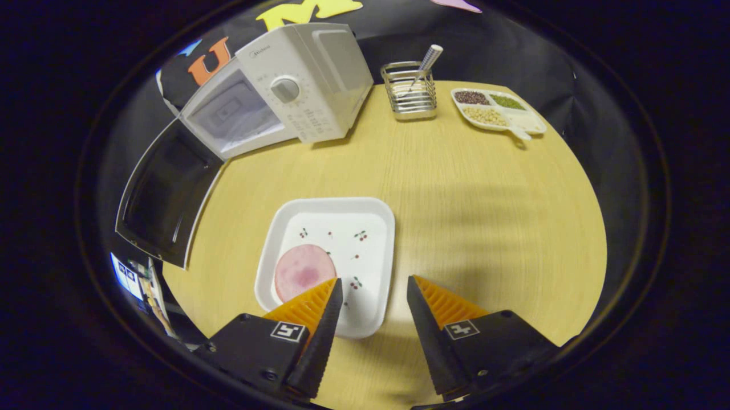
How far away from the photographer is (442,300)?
0.10 metres

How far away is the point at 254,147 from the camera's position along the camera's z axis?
0.34 meters

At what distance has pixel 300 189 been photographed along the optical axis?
0.824 feet

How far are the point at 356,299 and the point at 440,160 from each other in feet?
0.66

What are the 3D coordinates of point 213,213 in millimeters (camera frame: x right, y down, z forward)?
(-360, 9, 318)

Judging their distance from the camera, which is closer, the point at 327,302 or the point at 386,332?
the point at 327,302

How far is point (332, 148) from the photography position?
0.28 meters

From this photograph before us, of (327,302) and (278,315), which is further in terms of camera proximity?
(327,302)

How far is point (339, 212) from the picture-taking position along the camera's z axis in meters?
0.20

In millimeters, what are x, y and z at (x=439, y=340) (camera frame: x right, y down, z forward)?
(35, 69, 59)

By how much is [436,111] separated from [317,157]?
0.21m

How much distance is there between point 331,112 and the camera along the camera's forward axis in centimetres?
21.6

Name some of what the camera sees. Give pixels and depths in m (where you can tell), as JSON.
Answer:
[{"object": "white square plate", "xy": [353, 228], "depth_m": 0.188}, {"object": "wire utensil holder", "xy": [407, 91]}, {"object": "microwave", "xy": [308, 68]}, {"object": "round pink ham slice", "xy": [305, 272], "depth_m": 0.178}]

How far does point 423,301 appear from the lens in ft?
0.32

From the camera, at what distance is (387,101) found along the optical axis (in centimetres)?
31.8

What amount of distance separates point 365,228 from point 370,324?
0.11m

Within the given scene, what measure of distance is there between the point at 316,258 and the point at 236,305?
171mm

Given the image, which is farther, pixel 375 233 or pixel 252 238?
pixel 252 238
